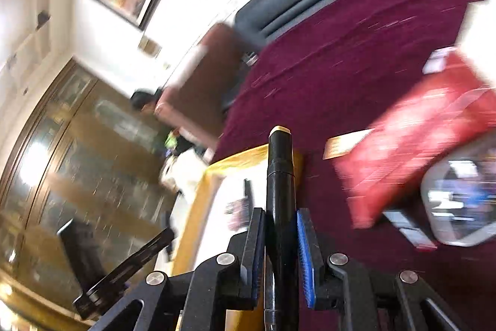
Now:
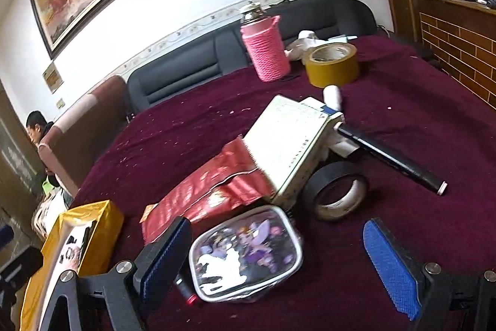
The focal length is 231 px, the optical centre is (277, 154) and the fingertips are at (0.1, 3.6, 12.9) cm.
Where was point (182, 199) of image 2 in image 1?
[408, 125]
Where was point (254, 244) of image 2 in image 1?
[495, 172]
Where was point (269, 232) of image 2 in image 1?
out of view
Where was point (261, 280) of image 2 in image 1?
out of view
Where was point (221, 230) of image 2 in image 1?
[455, 159]
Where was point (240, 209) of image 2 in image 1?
[477, 133]
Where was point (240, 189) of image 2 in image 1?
[481, 109]
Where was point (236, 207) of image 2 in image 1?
[477, 130]
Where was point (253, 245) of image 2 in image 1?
[494, 173]
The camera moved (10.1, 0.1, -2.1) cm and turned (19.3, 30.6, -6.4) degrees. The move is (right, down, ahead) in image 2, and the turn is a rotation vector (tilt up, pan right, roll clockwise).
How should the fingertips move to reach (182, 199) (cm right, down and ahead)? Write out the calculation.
In image 1: (408, 125)
Lens distortion: too large to triangulate
Depth by eye ≈ 22.1 cm
Right of the camera ≈ -9.8 cm
Down from the camera ≈ 4.6 cm
Offset = (right, down, depth) - fingertips = (-9.8, 4.6, 22.1) - (0.1, 3.6, 12.9) = (-9.9, 1.0, 9.2) cm
Between the fingers? no
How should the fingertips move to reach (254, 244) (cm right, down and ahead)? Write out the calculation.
In image 1: (495, 172)
Lens distortion: too large to triangulate
Depth by eye ≈ 18.4 cm
Right of the camera ≈ -2.0 cm
Down from the camera ≈ 7.5 cm
Offset = (right, down, depth) - fingertips = (-2.0, 7.5, 18.4) - (0.1, 3.6, 12.9) = (-2.1, 3.9, 5.5) cm
Between the fingers? no
